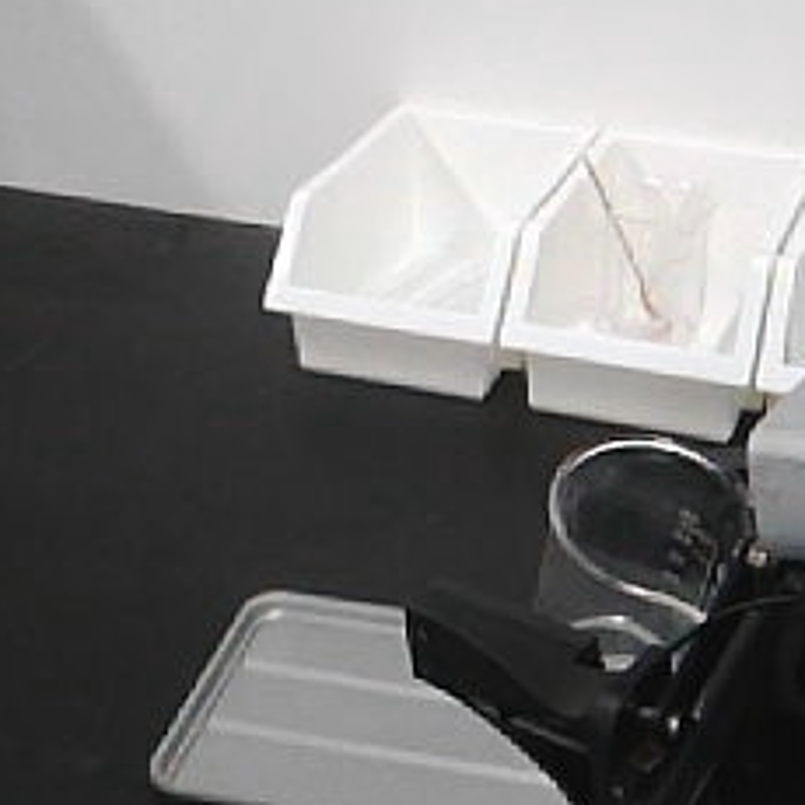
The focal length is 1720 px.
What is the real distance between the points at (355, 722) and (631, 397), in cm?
32.6
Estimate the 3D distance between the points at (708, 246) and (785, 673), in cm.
89.0
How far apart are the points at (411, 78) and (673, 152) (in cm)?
20.6
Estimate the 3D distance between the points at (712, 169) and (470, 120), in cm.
18.5
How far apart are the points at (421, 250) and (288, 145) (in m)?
0.137
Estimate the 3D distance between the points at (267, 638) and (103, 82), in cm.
63.2
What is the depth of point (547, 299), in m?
1.079
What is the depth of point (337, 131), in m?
1.308
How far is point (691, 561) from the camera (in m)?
0.406
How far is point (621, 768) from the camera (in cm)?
33.4
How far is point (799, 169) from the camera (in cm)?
116.5
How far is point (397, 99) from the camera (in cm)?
127.8
